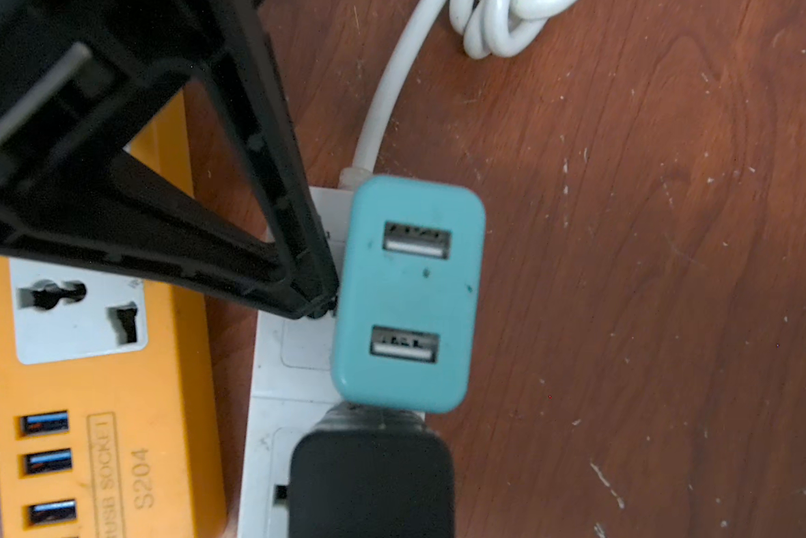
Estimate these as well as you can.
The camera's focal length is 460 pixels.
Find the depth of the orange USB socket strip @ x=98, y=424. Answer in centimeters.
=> Looks like 12.1 cm.
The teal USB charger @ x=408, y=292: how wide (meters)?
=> roughly 0.025 m
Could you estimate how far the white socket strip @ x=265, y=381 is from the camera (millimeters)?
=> Roughly 125 mm.
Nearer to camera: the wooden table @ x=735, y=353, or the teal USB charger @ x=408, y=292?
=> It's the teal USB charger.
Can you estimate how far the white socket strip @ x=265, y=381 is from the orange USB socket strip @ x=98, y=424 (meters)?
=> ~0.045 m
